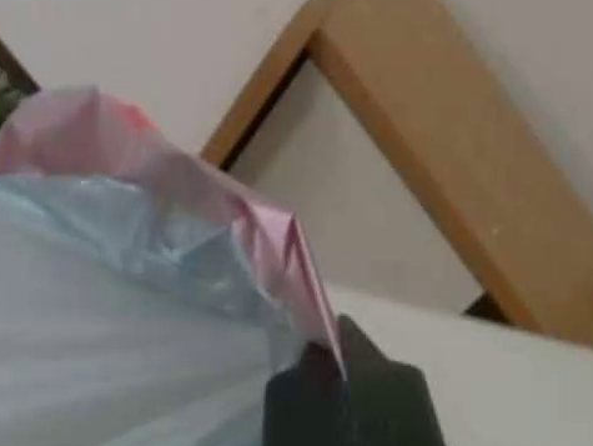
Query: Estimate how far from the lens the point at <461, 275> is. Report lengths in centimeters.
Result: Depth: 36.7 centimeters.
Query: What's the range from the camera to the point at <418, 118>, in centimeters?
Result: Roughly 38.2 centimeters from the viewpoint.
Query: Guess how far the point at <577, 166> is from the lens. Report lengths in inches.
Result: The point at <577, 166> sits about 26.3 inches away.
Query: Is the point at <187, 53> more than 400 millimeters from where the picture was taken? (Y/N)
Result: Y
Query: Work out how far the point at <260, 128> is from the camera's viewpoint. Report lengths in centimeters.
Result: Around 36.2 centimeters.
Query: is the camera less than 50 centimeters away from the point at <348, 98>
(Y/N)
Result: Y
